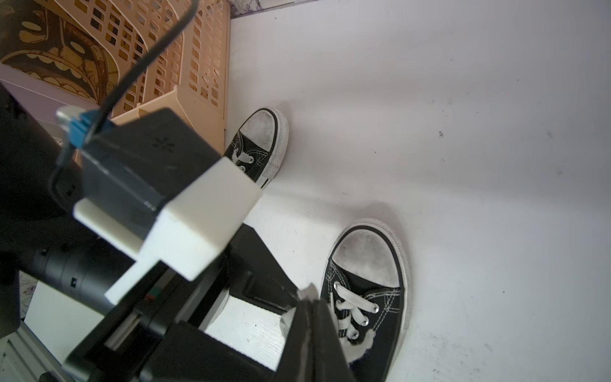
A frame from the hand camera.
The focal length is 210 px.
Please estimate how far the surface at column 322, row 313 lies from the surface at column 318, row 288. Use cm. 20 cm
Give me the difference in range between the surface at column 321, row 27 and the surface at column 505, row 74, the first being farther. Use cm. Roughly 11 cm.
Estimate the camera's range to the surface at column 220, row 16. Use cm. I'd estimate 41 cm.
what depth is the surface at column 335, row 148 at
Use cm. 29 cm or so.
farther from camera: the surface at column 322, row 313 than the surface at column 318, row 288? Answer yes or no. No.
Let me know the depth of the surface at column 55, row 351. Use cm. 44 cm, roughly.
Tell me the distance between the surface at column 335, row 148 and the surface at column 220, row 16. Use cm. Best guess: 35 cm.
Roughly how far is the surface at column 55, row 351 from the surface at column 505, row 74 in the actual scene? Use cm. I'd say 87 cm.
